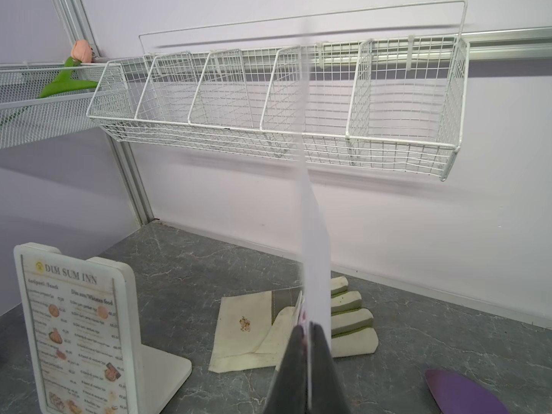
Quick check: how far is the spot at pixel <408, 345> from the spot at pixel <363, 323> in cm? A rough figure will do. Digits only.
7

What's the distance from my viewpoint to the spot at pixel <445, 89> in cm? A rough figure will do. Digits only.
33

Can you tell how far the spot at pixel <363, 323> is from the camera in cm? A rough figure will do. Digits only.
41

Need to know the nearer one: the spot at pixel <121, 303> or the spot at pixel <408, 345>.
spot at pixel <121, 303>

